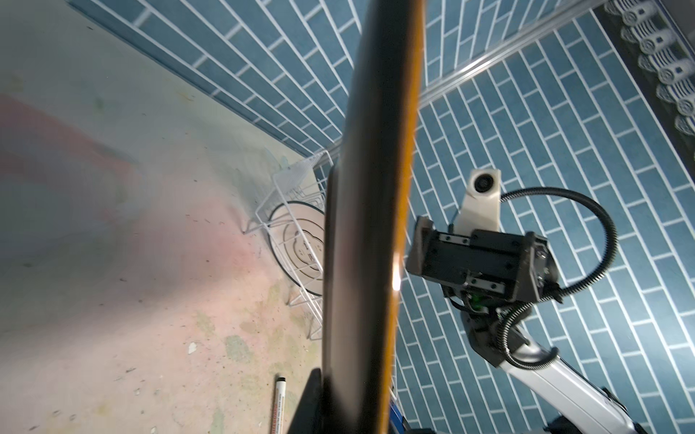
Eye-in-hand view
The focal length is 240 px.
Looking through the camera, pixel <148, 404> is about 9 inches away.
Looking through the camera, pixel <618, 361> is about 23 inches away.
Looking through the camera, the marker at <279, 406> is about 14 inches away.
